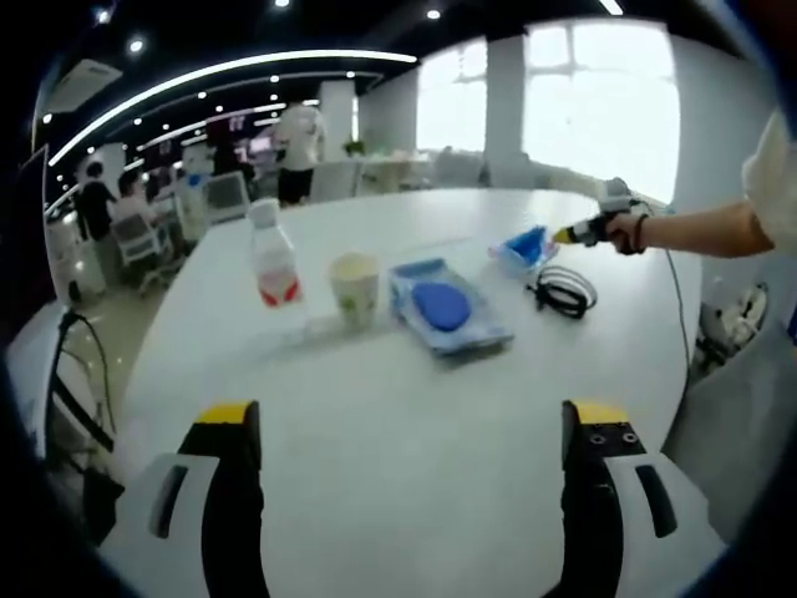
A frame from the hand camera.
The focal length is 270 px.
If the smaller crumpled blue packet seen at (526, 248) were knocked straight sideways toward the closer of the photo's left and right edges, which edge would it head for, left or right? Answer: right
To drag a cursor across this photo from the smaller crumpled blue packet seen at (526, 248) to the pale paper cup, which way would you move the mouse, right or left? Answer: left
